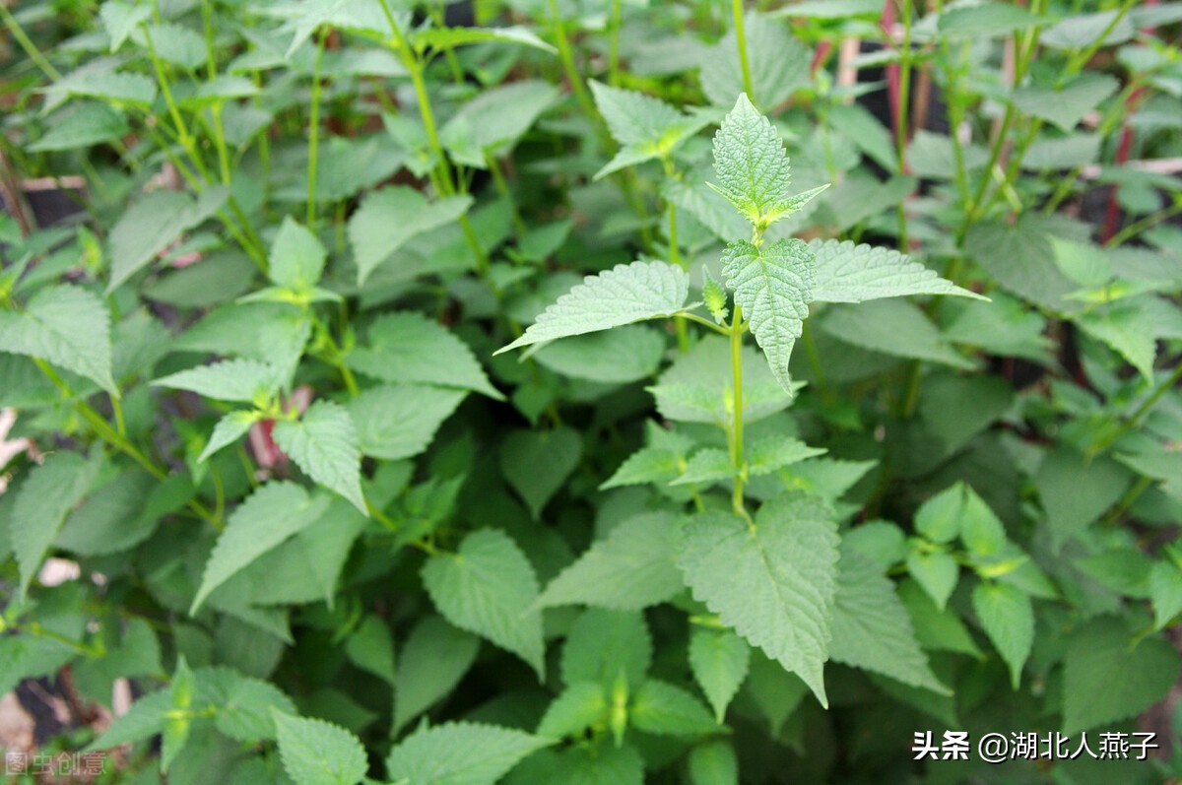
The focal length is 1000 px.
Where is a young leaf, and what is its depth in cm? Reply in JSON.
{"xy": [768, 579], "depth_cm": 34.5}
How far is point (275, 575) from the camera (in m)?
0.513
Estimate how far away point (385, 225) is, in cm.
48.4
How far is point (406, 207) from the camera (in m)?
0.498
